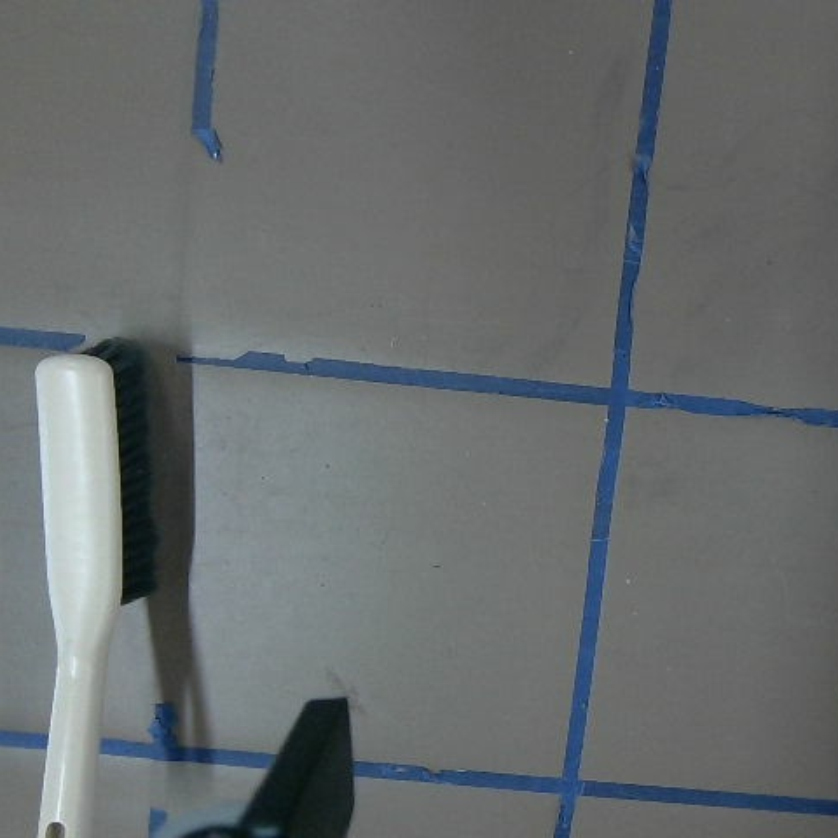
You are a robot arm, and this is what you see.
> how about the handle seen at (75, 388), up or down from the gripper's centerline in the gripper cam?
up
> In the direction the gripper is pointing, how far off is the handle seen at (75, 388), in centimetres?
25
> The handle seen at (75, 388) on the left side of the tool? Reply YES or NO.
YES
